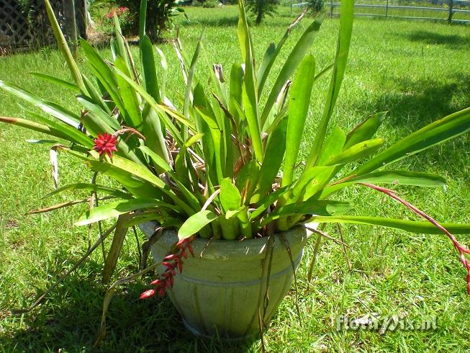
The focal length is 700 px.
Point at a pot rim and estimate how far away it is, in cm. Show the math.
Location: (234, 246)
Edges: (139, 227), (306, 241)
Span in the image = sqrt((306 - 139)^2 + (241 - 227)^2) = 168 px
Actual span ≈ 40.2 cm
Distance = focal length * actual span / span in the image = 700 * 40.2 / 168 = 167.5 cm
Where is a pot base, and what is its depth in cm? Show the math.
Location: (217, 335)
Edges: (186, 328), (255, 338)
Span in the image = sqrt((255 - 186)^2 + (338 - 328)^2) = 70 px
Actual span ≈ 19.5 cm
Distance = focal length * actual span / span in the image = 700 * 19.5 / 70 = 195.0 cm
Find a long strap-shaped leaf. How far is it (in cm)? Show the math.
Location: (298, 114)
Edges: (285, 185), (308, 55)
Span in the image = sqrt((308 - 285)^2 + (185 - 55)^2) = 132 px
Actual span ≈ 30.8 cm
Distance = focal length * actual span / span in the image = 700 * 30.8 / 132 = 163.3 cm
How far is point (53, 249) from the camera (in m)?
2.324
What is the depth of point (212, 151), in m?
1.727
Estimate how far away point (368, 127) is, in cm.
171.4
